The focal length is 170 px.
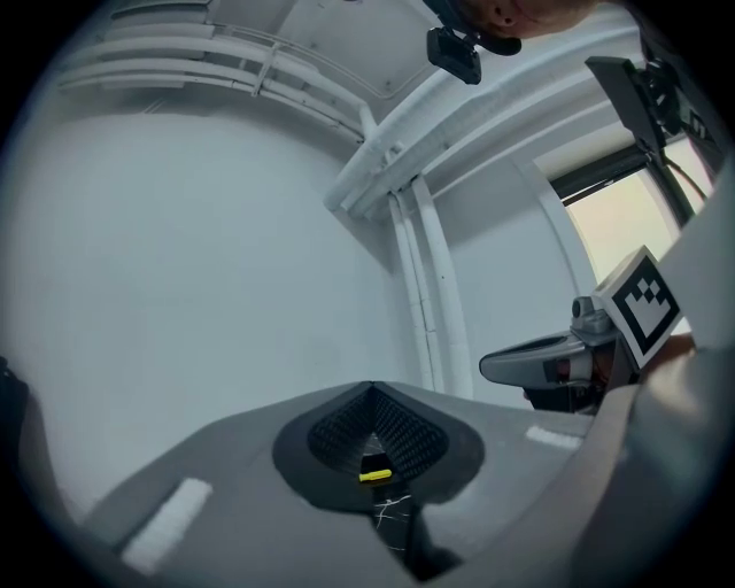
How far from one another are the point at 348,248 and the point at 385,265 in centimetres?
32.7

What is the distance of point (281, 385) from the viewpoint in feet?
2.106

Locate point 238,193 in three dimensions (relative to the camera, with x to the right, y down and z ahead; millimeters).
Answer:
(-685, -537, 701)

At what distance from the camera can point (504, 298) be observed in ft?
2.337

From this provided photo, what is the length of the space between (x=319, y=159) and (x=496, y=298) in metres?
1.566

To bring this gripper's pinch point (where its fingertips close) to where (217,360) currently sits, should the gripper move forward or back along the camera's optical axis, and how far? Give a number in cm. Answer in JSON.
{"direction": "forward", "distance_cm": 40.2}

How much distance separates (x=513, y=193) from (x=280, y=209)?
1247 mm

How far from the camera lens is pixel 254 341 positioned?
0.623 m

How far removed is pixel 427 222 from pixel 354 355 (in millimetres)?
806

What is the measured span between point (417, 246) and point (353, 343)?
0.633 meters

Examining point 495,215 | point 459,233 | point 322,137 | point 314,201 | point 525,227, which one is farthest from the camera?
point 322,137

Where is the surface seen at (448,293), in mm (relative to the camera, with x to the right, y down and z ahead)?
(353, -11, 731)

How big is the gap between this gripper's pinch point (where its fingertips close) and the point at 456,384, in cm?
73.6

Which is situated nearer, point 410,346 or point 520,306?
point 520,306

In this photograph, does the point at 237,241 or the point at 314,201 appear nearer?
the point at 237,241

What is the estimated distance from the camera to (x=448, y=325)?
28.21 inches

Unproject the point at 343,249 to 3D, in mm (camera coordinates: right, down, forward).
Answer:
(-159, -291, 1063)

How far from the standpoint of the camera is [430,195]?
0.857m

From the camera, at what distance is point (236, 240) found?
2.168 ft

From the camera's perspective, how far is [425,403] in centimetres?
8.1

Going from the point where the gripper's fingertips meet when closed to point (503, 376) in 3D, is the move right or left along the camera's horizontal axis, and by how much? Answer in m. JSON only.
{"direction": "right", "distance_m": 0.125}

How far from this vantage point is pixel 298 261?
846 millimetres

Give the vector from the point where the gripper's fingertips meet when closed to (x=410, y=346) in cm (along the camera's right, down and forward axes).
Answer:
(26.7, 28.3, 100.1)

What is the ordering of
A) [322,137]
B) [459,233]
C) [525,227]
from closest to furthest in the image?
[525,227] → [459,233] → [322,137]

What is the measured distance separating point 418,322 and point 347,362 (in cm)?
42.5

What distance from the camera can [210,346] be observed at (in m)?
0.509

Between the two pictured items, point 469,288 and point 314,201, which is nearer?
point 469,288
